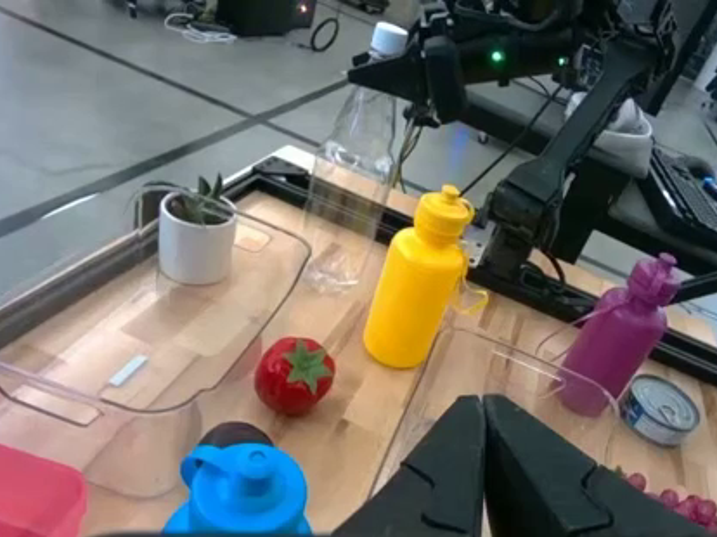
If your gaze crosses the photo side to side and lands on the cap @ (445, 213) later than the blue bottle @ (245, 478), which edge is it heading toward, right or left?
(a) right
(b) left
a
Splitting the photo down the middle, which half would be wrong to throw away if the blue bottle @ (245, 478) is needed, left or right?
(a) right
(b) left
b
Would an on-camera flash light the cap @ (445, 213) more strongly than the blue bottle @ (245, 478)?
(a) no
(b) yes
a
